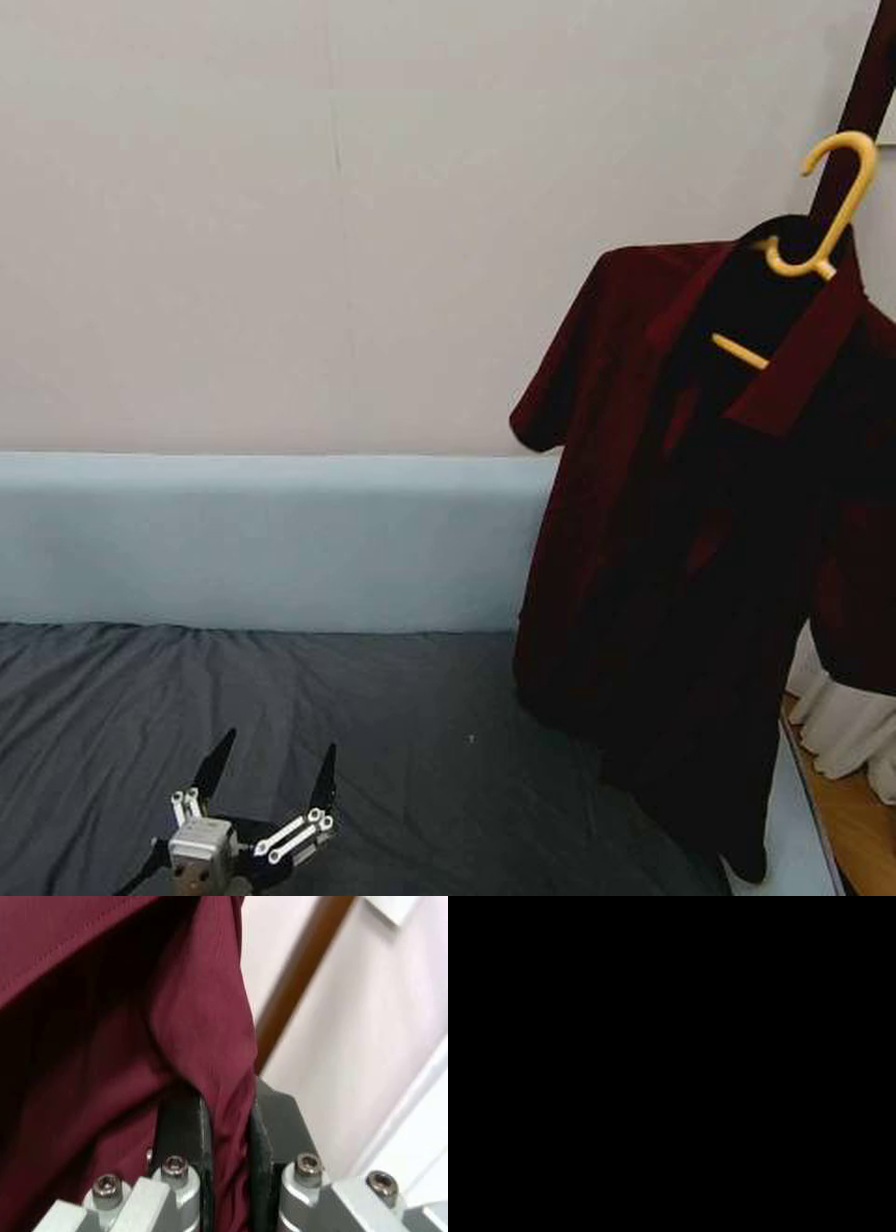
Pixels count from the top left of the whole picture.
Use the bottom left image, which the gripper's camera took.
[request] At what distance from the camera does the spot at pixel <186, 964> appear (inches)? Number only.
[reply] 4.9
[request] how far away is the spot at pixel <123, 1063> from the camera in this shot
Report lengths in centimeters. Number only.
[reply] 14.0
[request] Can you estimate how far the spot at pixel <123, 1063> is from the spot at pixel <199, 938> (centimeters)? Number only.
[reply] 5.0
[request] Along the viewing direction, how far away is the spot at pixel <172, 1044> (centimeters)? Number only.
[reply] 12.8
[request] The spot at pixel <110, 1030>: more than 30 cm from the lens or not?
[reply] no
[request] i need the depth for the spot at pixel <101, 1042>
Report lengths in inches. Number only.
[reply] 5.5
